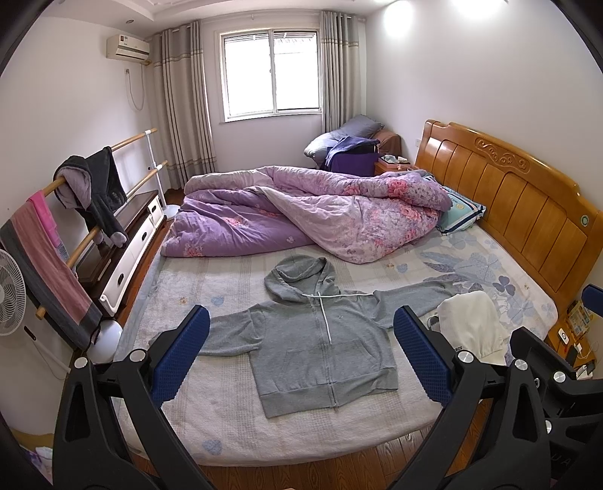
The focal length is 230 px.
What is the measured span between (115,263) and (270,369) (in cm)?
151.0

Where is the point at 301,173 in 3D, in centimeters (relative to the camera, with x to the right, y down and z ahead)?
(0.3, -45.6, 148.2)

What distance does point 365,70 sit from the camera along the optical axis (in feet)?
8.49

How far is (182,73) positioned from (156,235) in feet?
7.00

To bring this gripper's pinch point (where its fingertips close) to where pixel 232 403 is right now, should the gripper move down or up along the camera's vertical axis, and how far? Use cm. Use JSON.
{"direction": "down", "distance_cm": 43.5}

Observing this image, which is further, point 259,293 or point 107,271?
point 107,271

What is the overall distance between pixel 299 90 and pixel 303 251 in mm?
2767

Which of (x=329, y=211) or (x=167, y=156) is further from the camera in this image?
(x=167, y=156)

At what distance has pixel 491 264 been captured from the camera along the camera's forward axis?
938 millimetres

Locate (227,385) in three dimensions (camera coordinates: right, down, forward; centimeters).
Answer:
(-22.5, 43.6, 58.8)

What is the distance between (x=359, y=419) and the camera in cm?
49.6

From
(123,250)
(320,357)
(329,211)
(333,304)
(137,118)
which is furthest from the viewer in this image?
(137,118)

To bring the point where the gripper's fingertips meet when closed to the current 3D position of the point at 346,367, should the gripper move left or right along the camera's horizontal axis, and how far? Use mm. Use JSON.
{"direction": "right", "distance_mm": 142}

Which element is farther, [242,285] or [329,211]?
[329,211]

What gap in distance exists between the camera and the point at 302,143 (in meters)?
3.12

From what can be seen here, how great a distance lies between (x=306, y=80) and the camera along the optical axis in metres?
2.70

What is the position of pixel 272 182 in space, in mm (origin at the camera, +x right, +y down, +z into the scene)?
(-198, -422, 1561)

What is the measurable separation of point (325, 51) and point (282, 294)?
10.126 feet

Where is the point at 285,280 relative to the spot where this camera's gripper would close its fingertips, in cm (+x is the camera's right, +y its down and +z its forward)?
(-6.4, 12.0, 82.6)

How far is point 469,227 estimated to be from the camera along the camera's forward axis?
1.20m

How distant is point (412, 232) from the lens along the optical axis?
105.8 centimetres

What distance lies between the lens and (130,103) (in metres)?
1.82

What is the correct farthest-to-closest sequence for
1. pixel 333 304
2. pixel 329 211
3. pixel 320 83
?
pixel 320 83 > pixel 329 211 > pixel 333 304

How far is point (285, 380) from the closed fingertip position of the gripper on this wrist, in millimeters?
611

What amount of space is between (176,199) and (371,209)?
2709 millimetres

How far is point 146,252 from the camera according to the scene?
1.84 meters

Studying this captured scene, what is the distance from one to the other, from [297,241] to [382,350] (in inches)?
25.26
